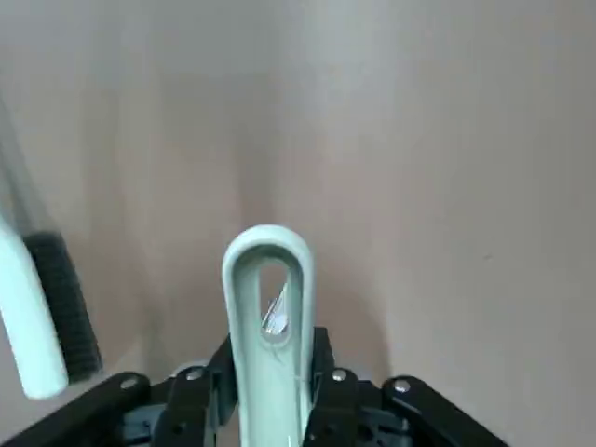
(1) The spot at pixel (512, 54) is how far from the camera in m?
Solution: approximately 0.326 m
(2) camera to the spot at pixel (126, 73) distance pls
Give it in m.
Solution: approximately 0.342 m
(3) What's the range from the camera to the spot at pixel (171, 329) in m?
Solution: approximately 0.354 m
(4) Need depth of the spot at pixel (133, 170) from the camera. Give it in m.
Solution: approximately 0.347 m
